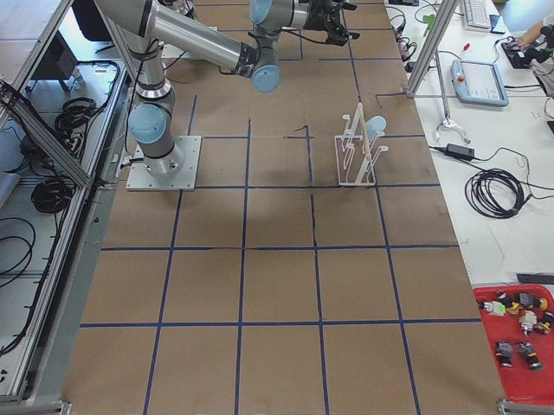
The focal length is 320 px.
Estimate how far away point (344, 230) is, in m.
1.092
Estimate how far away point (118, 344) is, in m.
0.921
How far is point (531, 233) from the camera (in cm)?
115.6
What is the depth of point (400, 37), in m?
1.671
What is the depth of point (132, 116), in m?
1.032
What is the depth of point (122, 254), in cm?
105.6
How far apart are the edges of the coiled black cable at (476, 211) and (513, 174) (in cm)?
23.3
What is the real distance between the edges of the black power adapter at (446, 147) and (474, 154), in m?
0.114
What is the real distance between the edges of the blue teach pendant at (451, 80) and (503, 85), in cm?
23.3
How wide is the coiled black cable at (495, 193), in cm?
20.3
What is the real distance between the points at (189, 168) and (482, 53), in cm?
162.3
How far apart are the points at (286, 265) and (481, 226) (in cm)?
75.0
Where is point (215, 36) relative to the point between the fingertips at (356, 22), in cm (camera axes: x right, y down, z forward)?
-39.0, 13.5, -17.5
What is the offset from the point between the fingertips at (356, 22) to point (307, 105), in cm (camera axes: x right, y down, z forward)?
-10.5, 12.6, 41.9
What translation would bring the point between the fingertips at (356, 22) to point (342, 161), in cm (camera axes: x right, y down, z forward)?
1.3, 38.6, 26.6
